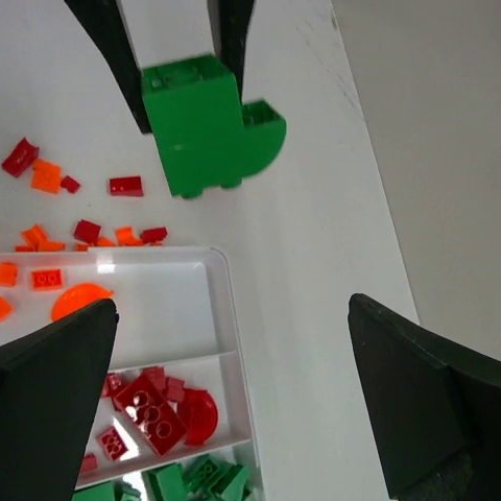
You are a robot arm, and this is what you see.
<question>Swiping the green lego brick @ (164, 480) away from the gripper: right or left, from the camera's view?</question>
<answer>left</answer>
<question>Would the part of the white plastic tray @ (173, 297) survive a crop that discards the left half of the image?</question>
<answer>no</answer>
